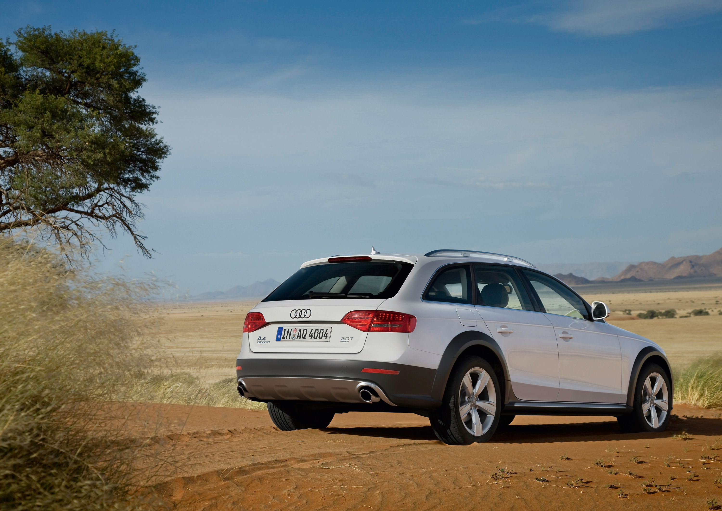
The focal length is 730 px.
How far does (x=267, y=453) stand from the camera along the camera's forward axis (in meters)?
6.41

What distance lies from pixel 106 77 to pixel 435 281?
18.4m

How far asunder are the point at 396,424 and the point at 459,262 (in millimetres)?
3337

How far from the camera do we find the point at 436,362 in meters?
6.57

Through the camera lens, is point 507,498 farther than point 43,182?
No

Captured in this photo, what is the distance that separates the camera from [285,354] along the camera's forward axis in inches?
271

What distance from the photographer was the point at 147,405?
249 inches

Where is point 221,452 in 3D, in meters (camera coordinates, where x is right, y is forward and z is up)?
(-1.25, 6.60, -1.77)

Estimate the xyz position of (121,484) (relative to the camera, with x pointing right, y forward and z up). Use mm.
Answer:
(-1249, 3824, -1195)

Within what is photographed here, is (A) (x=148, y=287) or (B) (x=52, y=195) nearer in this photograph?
(A) (x=148, y=287)

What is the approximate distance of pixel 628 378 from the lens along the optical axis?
8805 mm

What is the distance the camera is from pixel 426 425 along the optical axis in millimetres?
9641

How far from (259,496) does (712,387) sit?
1104cm

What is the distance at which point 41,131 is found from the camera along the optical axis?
2098cm

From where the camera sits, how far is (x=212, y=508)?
474cm

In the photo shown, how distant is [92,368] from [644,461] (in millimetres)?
4739

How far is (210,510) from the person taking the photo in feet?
15.4

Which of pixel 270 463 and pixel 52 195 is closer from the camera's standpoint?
pixel 270 463

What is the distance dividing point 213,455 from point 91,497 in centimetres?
293

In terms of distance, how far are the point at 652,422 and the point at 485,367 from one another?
3.35 metres

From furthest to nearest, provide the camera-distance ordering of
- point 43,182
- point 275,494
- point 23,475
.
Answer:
point 43,182 → point 275,494 → point 23,475

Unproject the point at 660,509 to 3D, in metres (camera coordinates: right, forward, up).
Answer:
(2.05, 5.00, -1.73)

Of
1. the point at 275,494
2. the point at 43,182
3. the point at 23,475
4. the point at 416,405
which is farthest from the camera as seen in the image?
the point at 43,182
